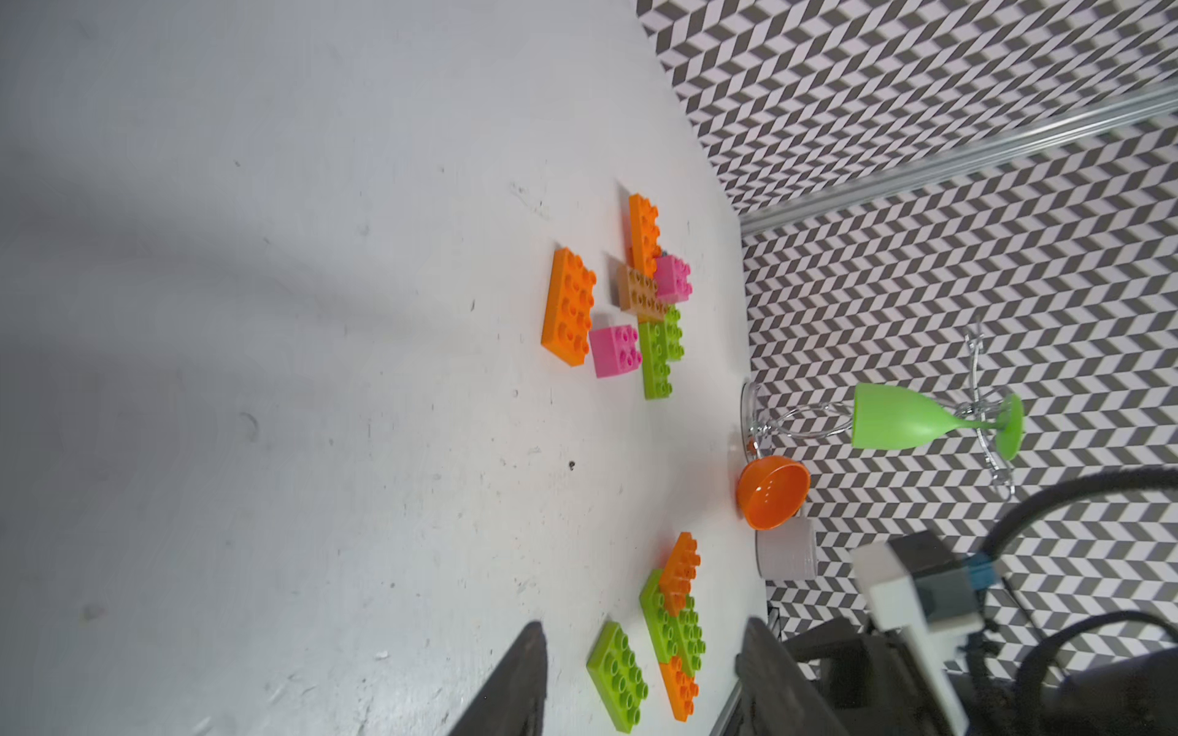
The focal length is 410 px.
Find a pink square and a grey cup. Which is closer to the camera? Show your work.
Pink square: at (613, 350), depth ≈ 29.0 cm
Grey cup: at (787, 547), depth ≈ 65.6 cm
Depths: 29.0 < 65.6
Closer to the camera: pink square
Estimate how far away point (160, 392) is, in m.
0.11
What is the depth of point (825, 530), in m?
0.77
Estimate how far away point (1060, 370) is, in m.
0.64
